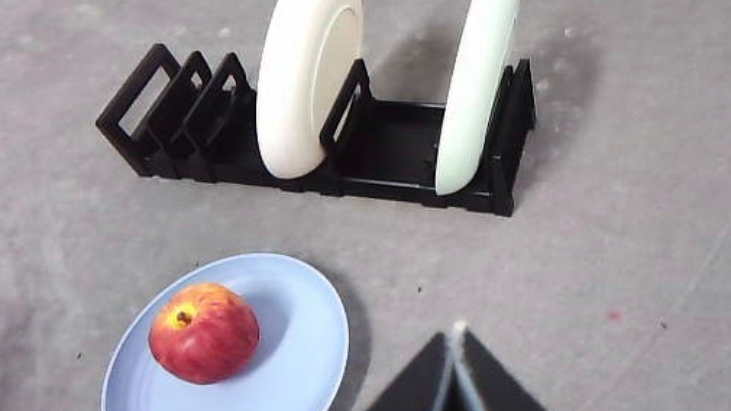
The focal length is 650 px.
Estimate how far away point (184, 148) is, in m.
0.663
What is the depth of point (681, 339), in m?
0.488
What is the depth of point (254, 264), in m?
0.562
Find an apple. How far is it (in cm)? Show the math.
Pixel: (204, 332)
Edge pixels: (170, 300), (239, 369)
Apparent span = sqrt((239 - 170)**2 + (369 - 300)**2) = 98 px
True span ~ 7.3 cm
Distance = focal length * true span / apparent span = 650 * 7.3 / 98 = 48.4 cm
